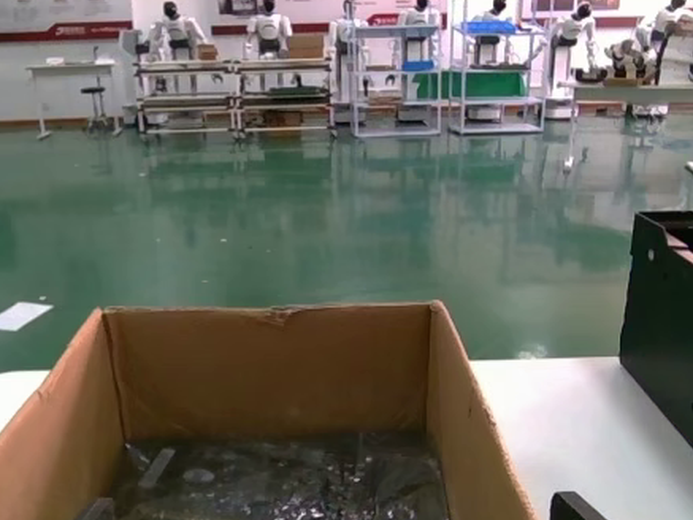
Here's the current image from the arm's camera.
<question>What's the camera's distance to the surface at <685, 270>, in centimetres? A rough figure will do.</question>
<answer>54</answer>
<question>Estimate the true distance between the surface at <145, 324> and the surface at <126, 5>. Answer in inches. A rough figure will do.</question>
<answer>279</answer>
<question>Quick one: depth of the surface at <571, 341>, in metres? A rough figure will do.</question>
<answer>2.52</answer>
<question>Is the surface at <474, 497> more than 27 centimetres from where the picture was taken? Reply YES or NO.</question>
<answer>YES</answer>
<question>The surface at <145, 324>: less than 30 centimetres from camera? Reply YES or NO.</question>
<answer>NO</answer>
